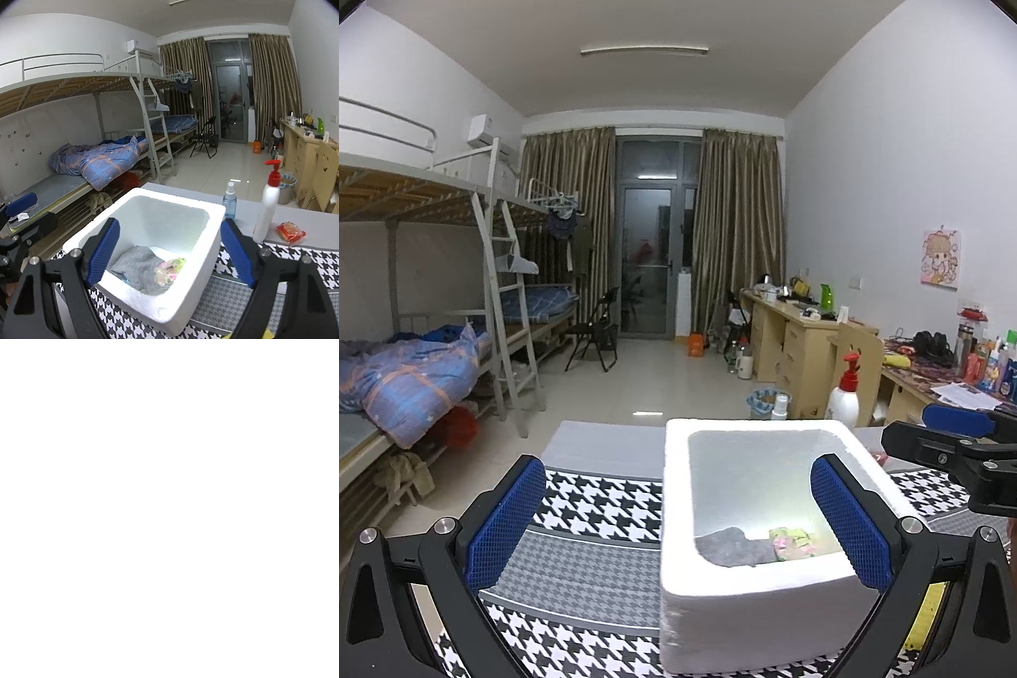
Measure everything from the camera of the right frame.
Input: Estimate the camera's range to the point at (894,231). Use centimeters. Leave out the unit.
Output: 164.4
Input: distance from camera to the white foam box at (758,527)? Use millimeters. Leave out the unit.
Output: 291
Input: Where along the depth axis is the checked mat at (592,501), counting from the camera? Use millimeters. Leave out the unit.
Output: 377
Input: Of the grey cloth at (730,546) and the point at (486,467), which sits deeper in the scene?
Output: point at (486,467)
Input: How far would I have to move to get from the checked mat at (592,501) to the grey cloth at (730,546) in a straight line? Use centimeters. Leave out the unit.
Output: 22.6
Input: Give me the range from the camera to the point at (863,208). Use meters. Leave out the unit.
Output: 1.985
